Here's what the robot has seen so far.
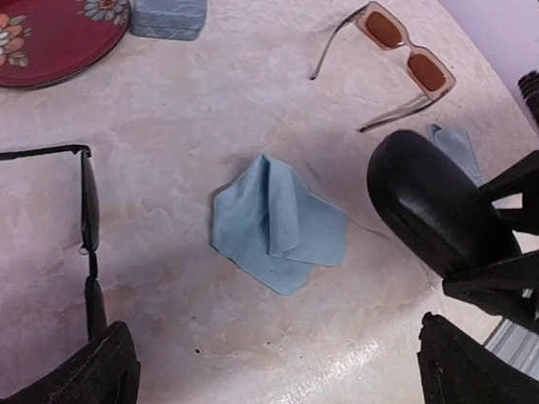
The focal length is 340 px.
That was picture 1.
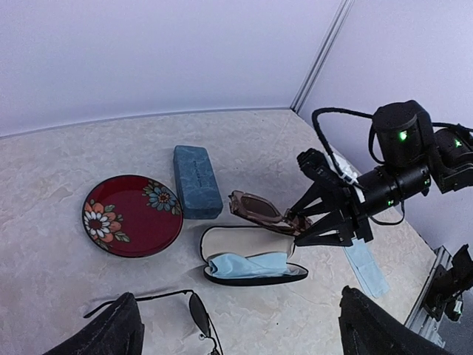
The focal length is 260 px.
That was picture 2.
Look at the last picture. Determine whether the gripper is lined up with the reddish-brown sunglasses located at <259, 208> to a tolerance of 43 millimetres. nope
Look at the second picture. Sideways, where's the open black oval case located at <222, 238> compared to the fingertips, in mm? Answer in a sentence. The left/right displacement of the open black oval case located at <222, 238> relative to the tool tip is 24 millimetres to the left.
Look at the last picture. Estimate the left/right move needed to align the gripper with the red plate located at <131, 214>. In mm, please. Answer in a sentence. The side offset from the fingertips to the red plate located at <131, 214> works out to 165 millimetres to the left.
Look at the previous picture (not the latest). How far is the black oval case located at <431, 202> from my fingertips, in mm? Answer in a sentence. Distance from the claw tips to the black oval case located at <431, 202> is estimated at 117 millimetres.
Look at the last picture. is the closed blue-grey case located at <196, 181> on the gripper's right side nope
